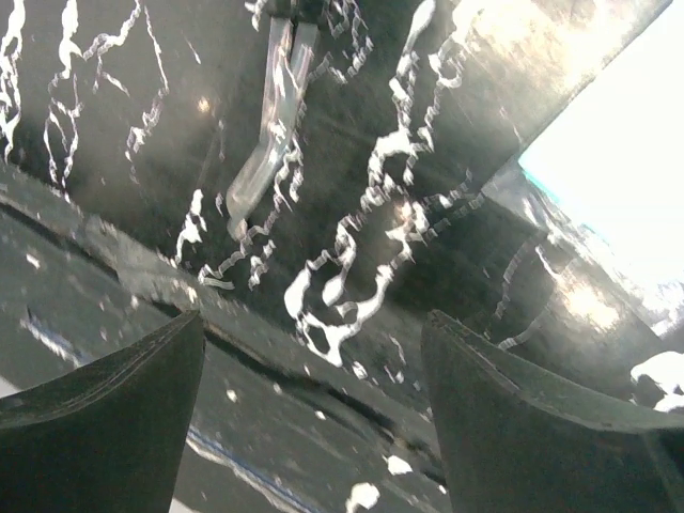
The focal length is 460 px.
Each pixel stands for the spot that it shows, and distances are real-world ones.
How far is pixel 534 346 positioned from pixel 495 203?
0.211 ft

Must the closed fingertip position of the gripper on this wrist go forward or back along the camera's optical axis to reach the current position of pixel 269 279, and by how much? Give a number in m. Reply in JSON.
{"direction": "forward", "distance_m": 0.079}

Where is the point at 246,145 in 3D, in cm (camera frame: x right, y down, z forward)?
(-4.4, -5.1, 21.1)

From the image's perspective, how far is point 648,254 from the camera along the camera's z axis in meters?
0.177

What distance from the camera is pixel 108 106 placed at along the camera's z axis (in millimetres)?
226

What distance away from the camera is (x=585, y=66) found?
0.168 m

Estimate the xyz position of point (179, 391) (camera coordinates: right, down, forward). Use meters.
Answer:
(-0.043, 0.036, 0.120)

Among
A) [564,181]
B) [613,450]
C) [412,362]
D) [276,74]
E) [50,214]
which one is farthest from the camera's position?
[50,214]

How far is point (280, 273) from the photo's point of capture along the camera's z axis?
0.225 meters

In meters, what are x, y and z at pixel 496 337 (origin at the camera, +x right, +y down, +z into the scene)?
(0.067, 0.035, 0.204)

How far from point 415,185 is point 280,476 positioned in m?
0.182

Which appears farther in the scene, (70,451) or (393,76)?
(393,76)

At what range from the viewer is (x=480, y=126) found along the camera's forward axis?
0.599 ft

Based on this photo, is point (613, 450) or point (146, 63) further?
point (146, 63)

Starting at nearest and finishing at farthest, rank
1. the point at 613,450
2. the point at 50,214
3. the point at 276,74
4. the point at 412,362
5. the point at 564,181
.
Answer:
the point at 613,450
the point at 564,181
the point at 276,74
the point at 412,362
the point at 50,214

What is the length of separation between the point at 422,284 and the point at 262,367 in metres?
0.101

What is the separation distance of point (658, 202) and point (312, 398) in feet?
0.578

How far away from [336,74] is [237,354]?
15.2 centimetres

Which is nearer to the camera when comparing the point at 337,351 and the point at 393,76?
the point at 393,76

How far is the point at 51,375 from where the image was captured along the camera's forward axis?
29.2 centimetres

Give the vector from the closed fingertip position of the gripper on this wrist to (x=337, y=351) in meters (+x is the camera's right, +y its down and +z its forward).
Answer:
(0.007, 0.026, 0.079)

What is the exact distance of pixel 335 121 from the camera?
0.648 feet

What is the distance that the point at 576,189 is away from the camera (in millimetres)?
175

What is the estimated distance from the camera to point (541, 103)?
175 millimetres

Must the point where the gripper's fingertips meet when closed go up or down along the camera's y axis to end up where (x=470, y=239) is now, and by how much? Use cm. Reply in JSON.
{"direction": "up", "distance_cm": 2.7}

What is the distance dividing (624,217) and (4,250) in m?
0.334

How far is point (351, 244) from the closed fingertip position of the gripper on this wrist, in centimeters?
6.9
